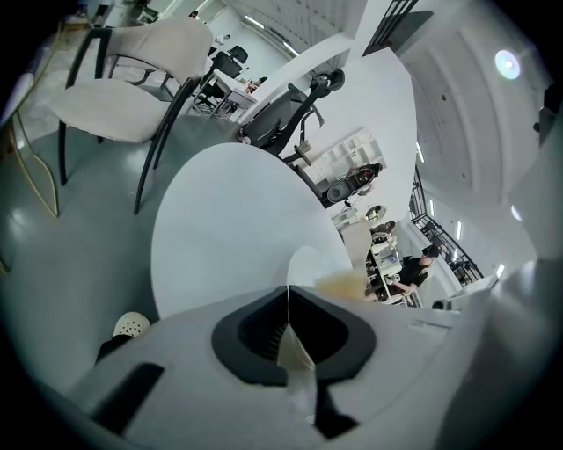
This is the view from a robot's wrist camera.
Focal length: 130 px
Q1. Between point [367, 151] and point [405, 192], what's the distance?
A) 1.97m
B) 0.64m
C) 0.93m
D) 1.36m
A1. D

Q2. Identify whichever of point [237, 112] and point [201, 190] lies farther from the camera.
A) point [201, 190]
B) point [237, 112]
A2. B

Q3. Given 0.06m, is point [252, 232] nearer the camera than that?
A) Yes
B) No
A3. B

Q4. From the camera, how far is point [331, 127]?
A) 4.08m
B) 7.55m
C) 2.21m
A4. C

Q5. Distance of point [367, 151] from the lens?
A) 4.08m
B) 2.26m
A5. B

Q6. How far is point [331, 127] away from point [252, 232]?
A) 0.71m
B) 1.82m
C) 2.92m
D) 1.14m
A6. C

Q7. Please tell me the depth of point [405, 192] as seen from the camera.
A) 4.13m
B) 2.46m
C) 0.87m
D) 1.46m
A7. B

